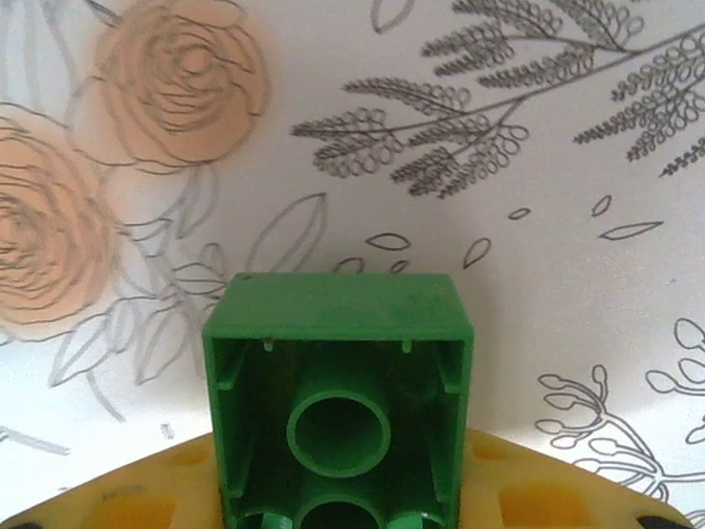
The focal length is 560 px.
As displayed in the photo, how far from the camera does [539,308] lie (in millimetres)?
93

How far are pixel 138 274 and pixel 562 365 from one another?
75 millimetres

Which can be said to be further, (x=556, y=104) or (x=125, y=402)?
(x=125, y=402)

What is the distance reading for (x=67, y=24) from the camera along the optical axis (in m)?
0.082

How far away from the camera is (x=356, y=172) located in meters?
0.087

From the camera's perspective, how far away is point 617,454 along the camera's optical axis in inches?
4.00

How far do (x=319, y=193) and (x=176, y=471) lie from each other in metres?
0.046

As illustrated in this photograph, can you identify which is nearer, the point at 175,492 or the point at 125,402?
the point at 175,492

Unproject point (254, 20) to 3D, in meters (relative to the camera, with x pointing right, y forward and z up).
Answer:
(-0.015, 0.081, 0.036)

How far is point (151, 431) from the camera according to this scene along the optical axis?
0.106 m

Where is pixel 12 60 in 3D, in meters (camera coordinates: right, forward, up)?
(-0.054, 0.084, 0.032)

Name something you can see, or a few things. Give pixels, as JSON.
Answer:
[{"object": "green brick", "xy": [339, 404]}]

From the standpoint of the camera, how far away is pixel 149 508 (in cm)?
7.1

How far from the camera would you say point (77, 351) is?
0.101 m

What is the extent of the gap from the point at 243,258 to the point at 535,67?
0.055 meters

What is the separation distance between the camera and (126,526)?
71 mm

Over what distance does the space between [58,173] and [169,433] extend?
0.171ft
